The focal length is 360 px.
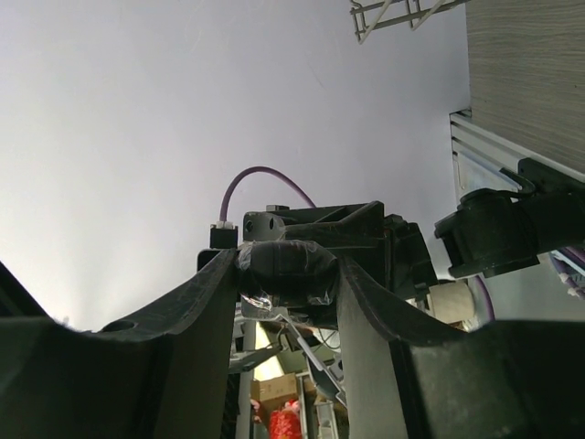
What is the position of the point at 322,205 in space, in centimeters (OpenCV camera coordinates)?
(5.6, -2.7, 70.9)

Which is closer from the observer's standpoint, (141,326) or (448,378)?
(448,378)

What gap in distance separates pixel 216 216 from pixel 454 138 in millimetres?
470

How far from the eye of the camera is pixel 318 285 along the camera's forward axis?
13.0 centimetres

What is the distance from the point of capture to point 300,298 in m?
0.130

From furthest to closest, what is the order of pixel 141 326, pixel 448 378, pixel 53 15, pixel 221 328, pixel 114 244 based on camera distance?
pixel 114 244
pixel 53 15
pixel 221 328
pixel 141 326
pixel 448 378

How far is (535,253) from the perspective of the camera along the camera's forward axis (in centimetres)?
35.5

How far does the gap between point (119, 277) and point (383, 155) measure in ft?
1.961

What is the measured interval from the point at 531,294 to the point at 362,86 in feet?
1.390

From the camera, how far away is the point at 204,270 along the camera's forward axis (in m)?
0.117

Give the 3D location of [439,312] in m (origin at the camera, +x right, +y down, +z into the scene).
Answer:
(0.318, 0.204, 0.779)

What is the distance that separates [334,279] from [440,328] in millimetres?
60

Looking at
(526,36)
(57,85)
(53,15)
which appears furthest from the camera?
(57,85)

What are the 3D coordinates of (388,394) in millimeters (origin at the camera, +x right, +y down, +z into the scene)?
(17, 31, 63)

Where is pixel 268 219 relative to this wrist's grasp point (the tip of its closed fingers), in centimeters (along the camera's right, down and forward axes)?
(-1.3, -1.7, 7.5)

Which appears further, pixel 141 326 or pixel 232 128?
pixel 232 128

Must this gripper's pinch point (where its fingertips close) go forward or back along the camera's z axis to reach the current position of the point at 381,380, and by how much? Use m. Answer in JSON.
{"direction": "back", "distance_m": 0.088}

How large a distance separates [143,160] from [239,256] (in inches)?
22.70

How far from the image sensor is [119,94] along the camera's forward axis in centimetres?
58.4

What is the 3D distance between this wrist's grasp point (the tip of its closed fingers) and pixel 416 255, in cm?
21.3

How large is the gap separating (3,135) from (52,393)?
75.2 centimetres

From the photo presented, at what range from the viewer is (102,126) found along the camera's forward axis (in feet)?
1.990

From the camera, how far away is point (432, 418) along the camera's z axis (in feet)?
0.159

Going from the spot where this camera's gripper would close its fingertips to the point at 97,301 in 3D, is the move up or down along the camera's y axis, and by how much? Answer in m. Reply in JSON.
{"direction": "down", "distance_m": 0.164}

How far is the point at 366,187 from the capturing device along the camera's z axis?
696 millimetres

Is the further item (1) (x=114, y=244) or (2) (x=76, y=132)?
(1) (x=114, y=244)

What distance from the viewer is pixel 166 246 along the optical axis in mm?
728
